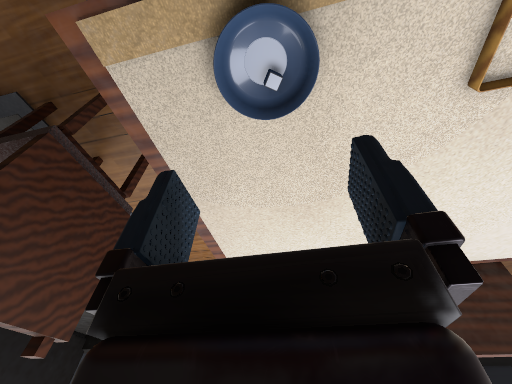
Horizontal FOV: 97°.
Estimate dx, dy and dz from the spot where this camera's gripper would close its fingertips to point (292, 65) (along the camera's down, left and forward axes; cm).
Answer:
(-22.9, -6.3, 28.8)

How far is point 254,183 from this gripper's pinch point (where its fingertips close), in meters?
0.509

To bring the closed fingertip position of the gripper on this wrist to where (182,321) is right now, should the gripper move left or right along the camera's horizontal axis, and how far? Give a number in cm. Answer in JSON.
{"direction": "left", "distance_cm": 2.4}

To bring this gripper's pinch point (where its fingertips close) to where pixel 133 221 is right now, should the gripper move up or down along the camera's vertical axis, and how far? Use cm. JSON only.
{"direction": "down", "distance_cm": 2.0}

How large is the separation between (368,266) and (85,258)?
1.053 meters

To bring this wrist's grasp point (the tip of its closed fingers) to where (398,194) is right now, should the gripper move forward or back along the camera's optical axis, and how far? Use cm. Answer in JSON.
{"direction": "back", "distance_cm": 5.2}

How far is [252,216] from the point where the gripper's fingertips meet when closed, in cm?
62.1

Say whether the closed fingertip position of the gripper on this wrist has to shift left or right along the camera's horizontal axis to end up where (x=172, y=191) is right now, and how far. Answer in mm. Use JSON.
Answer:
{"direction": "left", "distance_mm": 50}

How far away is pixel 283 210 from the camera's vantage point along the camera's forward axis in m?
0.721

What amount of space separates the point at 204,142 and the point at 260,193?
223 mm

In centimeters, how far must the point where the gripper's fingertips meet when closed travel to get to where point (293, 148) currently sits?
44.4

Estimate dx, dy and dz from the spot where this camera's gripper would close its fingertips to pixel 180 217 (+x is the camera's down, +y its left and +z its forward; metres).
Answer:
(0.021, 0.046, -0.007)

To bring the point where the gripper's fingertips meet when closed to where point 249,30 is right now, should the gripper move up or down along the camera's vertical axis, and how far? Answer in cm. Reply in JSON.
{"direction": "up", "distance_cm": 26.5}

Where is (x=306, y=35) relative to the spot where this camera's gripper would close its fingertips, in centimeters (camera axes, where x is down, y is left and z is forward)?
(-24.6, -7.7, 23.3)

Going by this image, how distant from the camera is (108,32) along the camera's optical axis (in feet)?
1.271

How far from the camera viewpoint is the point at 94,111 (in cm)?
103.8

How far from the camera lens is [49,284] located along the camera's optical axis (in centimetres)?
71.1

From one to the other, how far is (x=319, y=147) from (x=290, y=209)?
239mm

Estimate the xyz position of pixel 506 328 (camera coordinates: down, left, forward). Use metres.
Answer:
(0.501, -0.919, 0.826)

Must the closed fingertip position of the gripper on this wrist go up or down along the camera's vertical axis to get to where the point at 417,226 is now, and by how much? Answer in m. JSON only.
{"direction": "down", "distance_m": 0.018}
